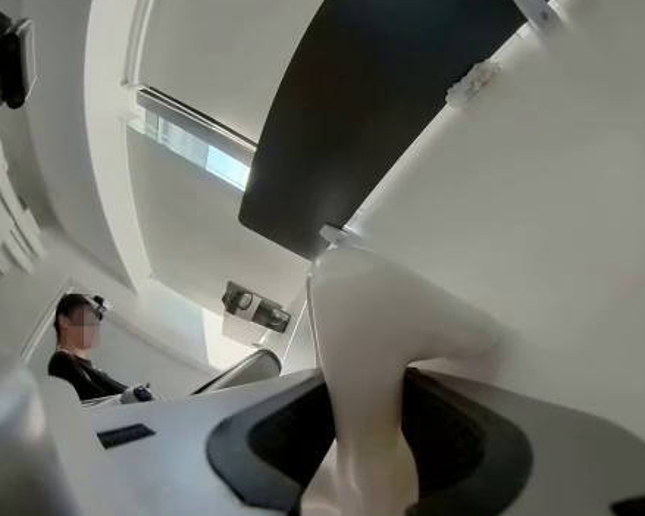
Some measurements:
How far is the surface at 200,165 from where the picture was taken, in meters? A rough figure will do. 0.73
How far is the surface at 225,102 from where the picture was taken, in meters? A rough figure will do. 0.59
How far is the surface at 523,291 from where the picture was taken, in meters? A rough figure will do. 0.09
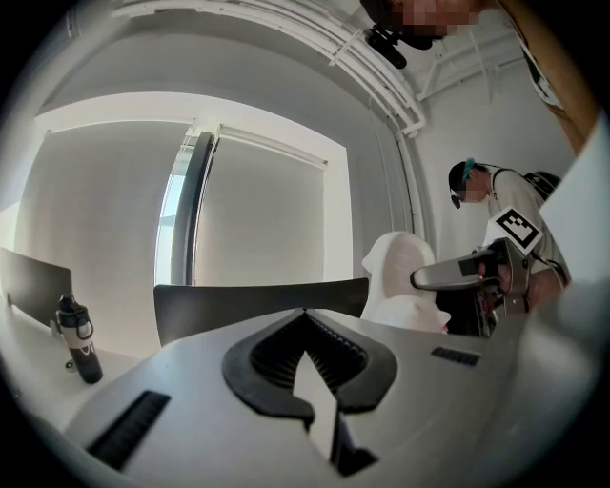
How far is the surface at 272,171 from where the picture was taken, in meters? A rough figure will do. 0.72
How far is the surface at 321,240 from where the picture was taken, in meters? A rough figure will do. 0.85
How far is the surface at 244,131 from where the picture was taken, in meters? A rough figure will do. 0.61
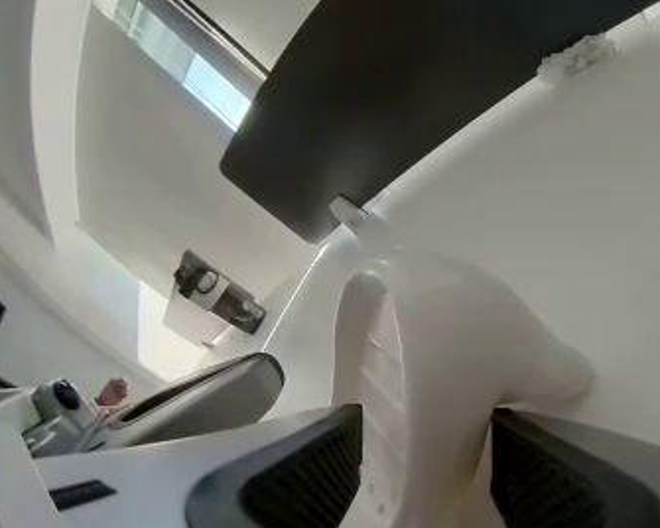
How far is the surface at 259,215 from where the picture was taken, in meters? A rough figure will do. 0.89
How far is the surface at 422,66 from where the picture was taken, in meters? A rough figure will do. 0.29
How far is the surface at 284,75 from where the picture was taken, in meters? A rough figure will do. 0.37
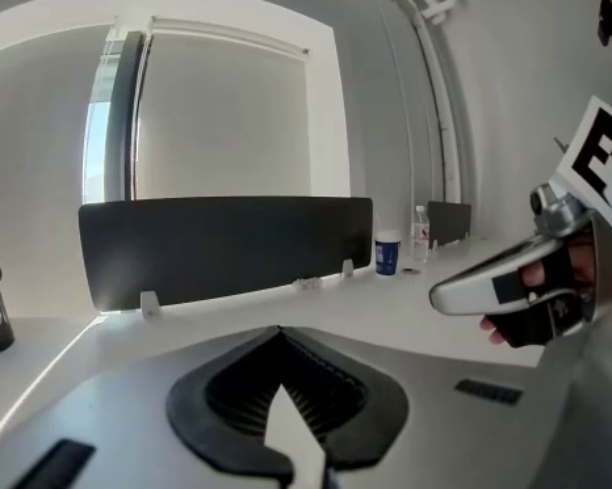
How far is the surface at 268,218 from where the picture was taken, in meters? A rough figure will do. 0.45
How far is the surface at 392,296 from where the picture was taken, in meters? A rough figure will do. 0.49
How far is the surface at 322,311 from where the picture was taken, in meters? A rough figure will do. 0.43
